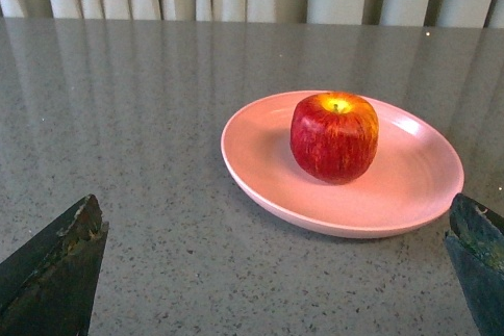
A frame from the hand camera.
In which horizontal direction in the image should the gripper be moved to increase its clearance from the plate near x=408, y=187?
Left.
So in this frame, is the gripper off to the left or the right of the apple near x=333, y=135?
Left.
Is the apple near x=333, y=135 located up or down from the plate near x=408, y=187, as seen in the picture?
Up.
